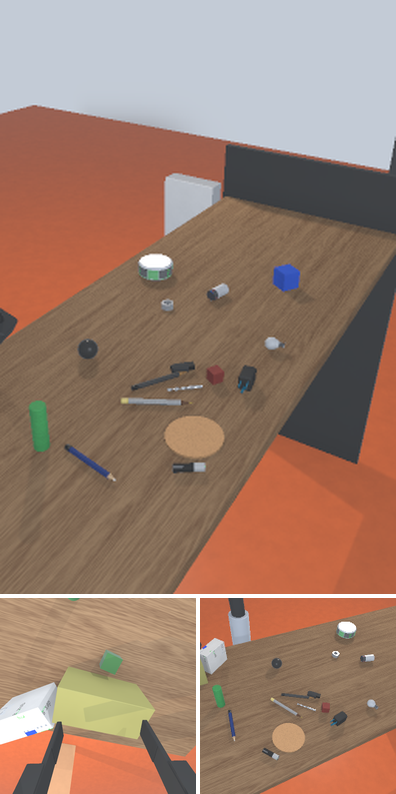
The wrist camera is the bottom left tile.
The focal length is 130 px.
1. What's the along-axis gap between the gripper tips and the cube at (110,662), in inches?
Looks like 2.9 in.
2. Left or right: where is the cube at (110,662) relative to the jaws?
Right, I think.
